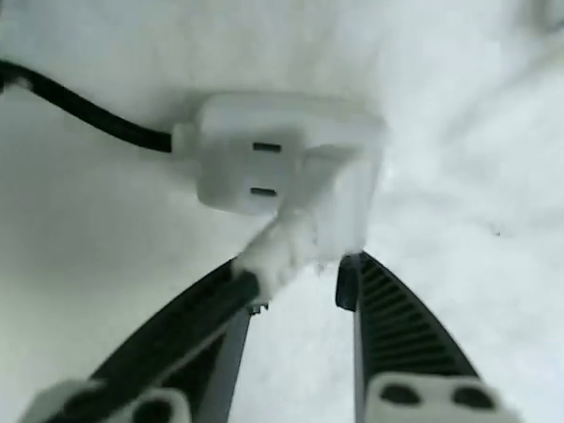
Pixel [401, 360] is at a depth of 0.088 m.
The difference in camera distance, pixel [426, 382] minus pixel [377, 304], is -0.027 m.
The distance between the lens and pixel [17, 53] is 0.117 m.
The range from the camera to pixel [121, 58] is 0.117 m.
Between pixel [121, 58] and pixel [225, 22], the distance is 0.030 m.
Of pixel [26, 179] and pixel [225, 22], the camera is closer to pixel [225, 22].
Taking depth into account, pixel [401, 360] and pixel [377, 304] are 0.020 m apart.
